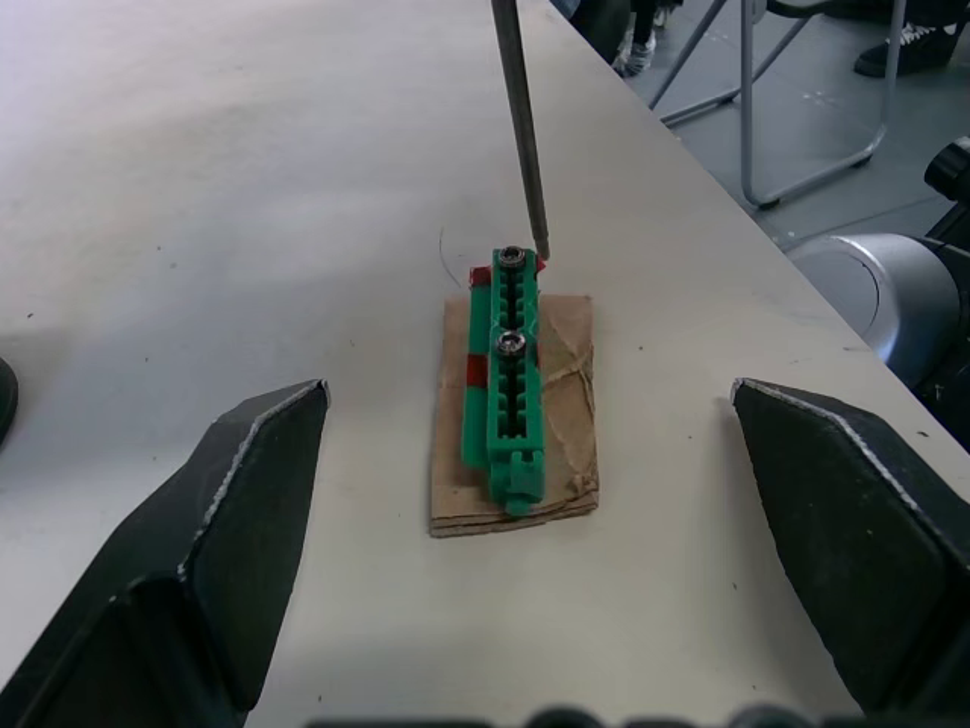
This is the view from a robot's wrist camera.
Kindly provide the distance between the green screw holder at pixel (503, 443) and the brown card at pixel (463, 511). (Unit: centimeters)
I'd say 1.4 centimeters.
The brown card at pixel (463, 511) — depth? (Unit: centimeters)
Roughly 9.5 centimeters from the viewpoint.
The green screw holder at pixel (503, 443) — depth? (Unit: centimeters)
Roughly 9.1 centimeters.
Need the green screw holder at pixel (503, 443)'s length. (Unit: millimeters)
close to 46 millimeters
